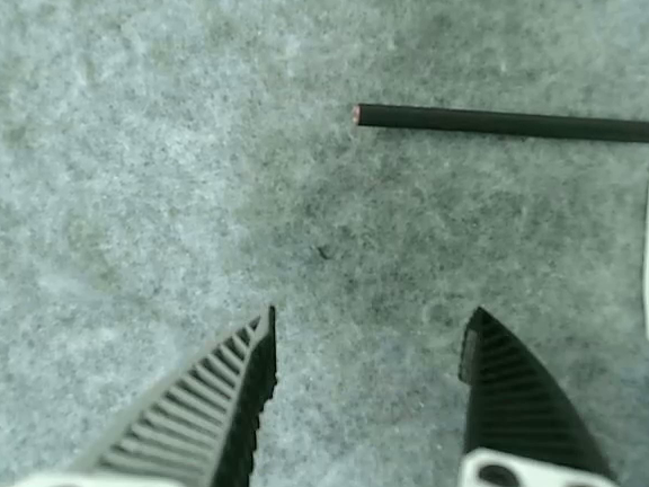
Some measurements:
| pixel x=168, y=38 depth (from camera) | 12.9 cm |
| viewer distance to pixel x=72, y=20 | 12.9 cm |
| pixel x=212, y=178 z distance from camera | 13.4 cm |
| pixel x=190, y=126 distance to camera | 13.2 cm |
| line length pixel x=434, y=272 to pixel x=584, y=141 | 5.1 cm |
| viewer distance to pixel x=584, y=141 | 13.0 cm |
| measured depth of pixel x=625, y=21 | 12.6 cm |
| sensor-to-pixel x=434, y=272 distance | 13.6 cm |
